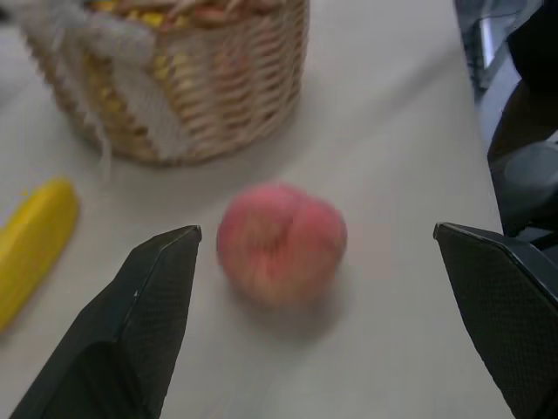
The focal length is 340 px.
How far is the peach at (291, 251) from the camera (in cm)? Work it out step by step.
Physical size ≈ 5.5 cm
Edge pixels: (223, 219), (334, 271)
Size in the image = √((334 - 223)² + (271 - 219)²) = 123 px
Distance = focal length × physical size / size in the image = 340 × 5.5 / 123 = 15.2 cm
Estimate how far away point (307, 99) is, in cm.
29.6
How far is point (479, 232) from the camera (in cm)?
8.4
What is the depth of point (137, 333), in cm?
6.1
